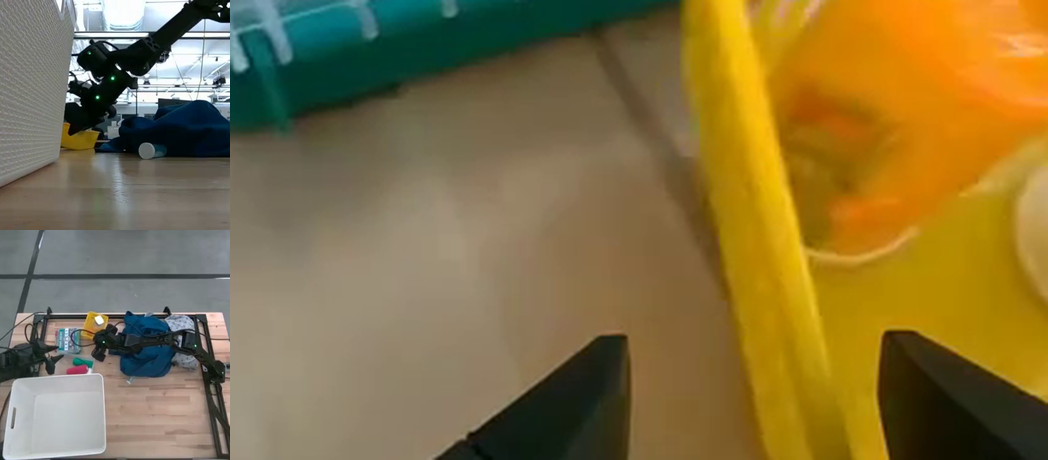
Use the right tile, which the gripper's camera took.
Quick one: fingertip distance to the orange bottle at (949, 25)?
Approximately 5.7 centimetres.

